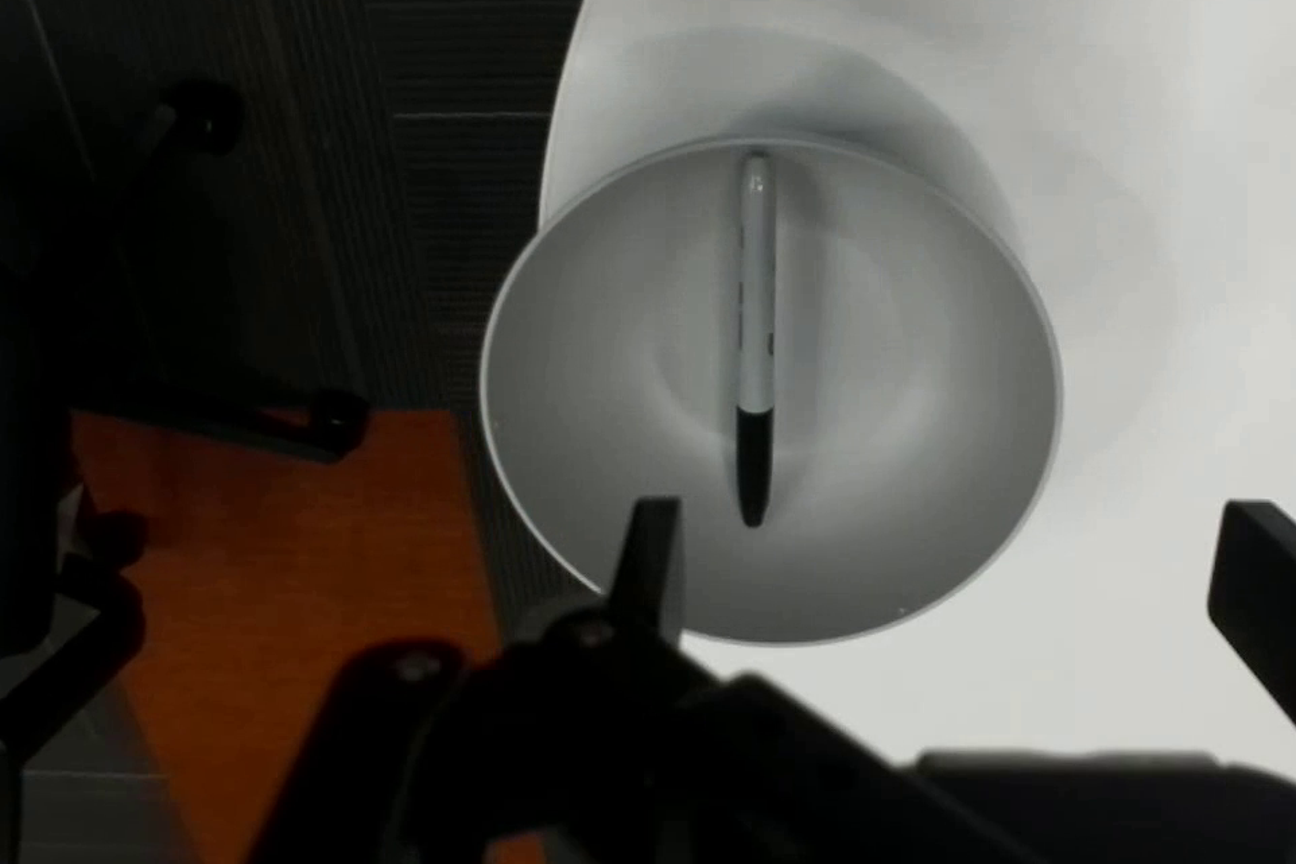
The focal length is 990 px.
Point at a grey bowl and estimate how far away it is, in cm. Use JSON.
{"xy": [941, 504], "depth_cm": 34.3}
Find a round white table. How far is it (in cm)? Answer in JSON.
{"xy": [1237, 248], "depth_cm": 32.6}
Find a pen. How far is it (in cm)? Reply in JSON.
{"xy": [756, 301], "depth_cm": 31.7}
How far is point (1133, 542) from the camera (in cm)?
38.8
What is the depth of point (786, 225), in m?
0.33
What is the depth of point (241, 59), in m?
1.02
